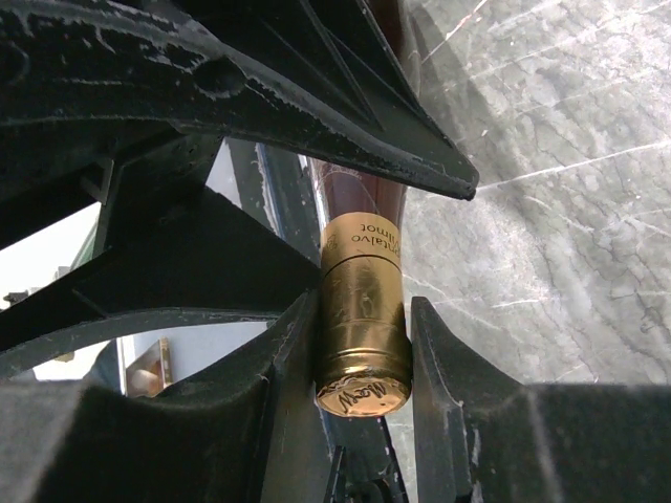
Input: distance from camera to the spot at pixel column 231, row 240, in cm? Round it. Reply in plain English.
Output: It's about 18cm away.
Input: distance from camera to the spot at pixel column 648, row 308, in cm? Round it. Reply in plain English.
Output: It's about 21cm away.
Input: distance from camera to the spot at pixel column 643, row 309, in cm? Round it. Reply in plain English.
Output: It's about 21cm away.
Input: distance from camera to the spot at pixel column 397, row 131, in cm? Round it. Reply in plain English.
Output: It's about 12cm away.
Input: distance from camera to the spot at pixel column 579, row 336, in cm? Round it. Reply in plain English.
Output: It's about 24cm away.
